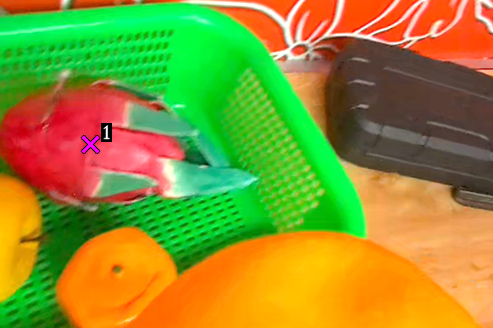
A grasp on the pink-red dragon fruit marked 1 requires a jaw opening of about 80 mm.
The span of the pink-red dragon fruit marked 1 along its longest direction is 188 mm.
